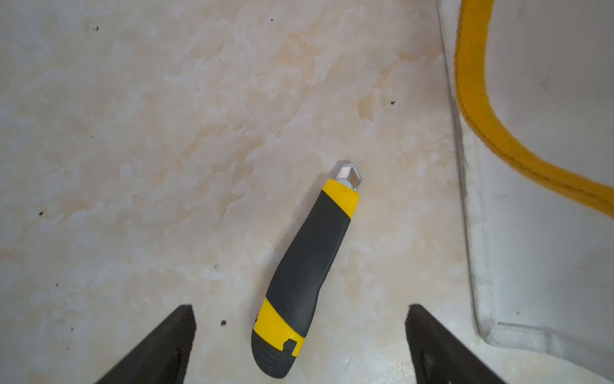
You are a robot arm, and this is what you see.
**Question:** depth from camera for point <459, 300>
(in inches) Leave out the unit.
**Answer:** 7.5

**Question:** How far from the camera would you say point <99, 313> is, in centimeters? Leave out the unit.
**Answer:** 20.9

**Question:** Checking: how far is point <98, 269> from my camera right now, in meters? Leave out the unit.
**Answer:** 0.211

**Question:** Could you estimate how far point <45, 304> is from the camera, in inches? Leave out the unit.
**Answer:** 8.4

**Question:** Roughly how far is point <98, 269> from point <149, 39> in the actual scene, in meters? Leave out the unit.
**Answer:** 0.202

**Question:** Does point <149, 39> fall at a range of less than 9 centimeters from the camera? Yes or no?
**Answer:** No.

